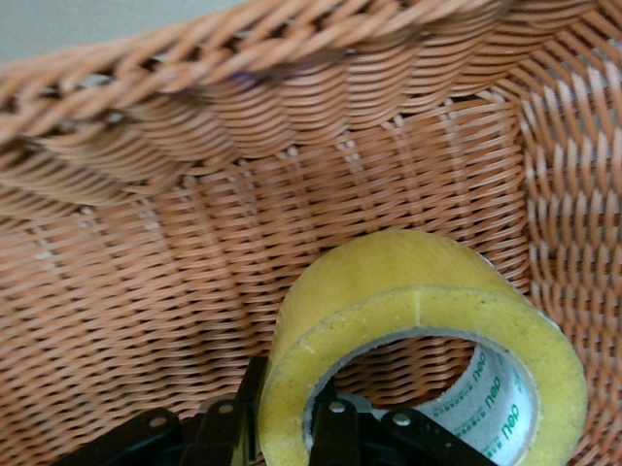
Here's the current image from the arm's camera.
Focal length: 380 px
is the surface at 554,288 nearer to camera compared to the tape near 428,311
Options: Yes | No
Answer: No
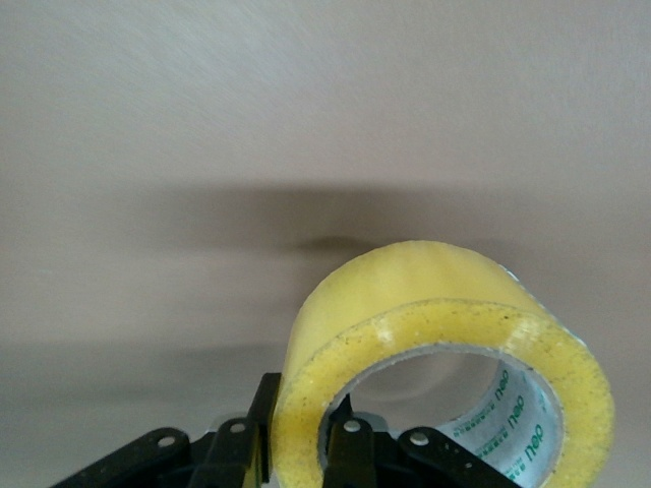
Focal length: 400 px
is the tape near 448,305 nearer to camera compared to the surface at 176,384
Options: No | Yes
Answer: Yes
